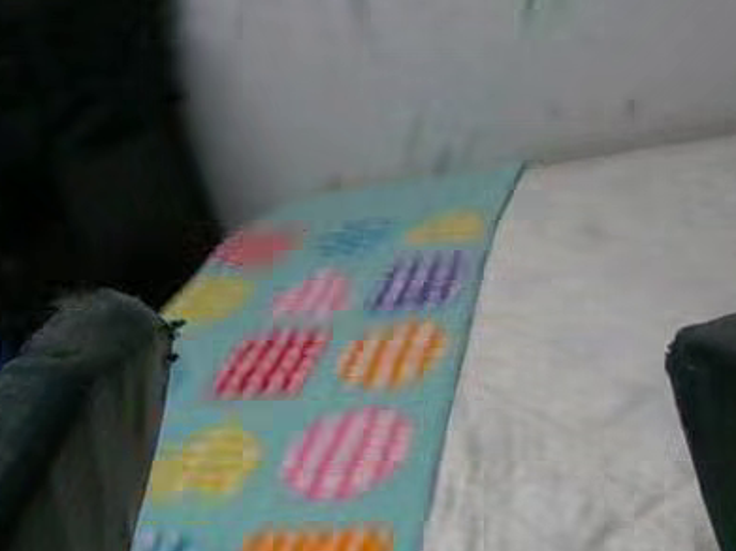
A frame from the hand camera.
closer to viewer pixel <556, 320> vs pixel <718, 418>: pixel <718, 418>
camera range to pixel <396, 405> (m): 0.77
pixel <503, 262> vs pixel <642, 480> depth delta (m): 0.41
pixel <430, 288> → pixel <396, 405> length (m): 0.24
Euclidean pixel <642, 480>–pixel <556, 320> (m): 0.27
real distance pixel <503, 262> to pixel <339, 439> (m): 0.37
